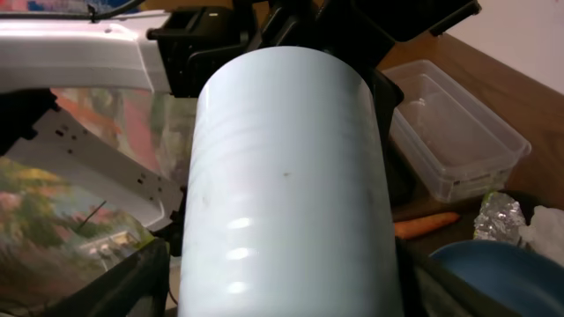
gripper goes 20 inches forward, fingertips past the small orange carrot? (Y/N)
Y.

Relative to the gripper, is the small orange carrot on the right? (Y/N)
Y.

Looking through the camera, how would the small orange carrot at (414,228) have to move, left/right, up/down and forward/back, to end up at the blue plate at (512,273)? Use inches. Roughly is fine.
Right: 4 inches, down: 2 inches, back: 3 inches.

